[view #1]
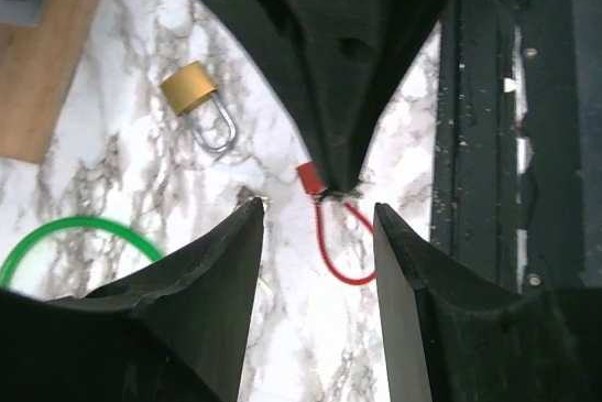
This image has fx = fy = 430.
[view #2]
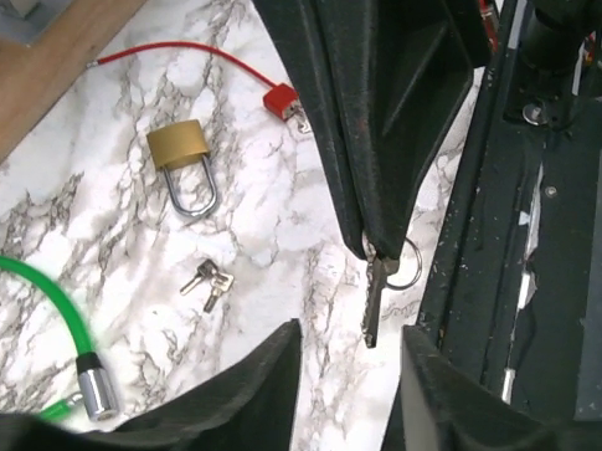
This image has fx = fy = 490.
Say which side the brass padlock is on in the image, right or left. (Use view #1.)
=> Left
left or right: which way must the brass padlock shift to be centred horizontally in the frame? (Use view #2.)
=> Right
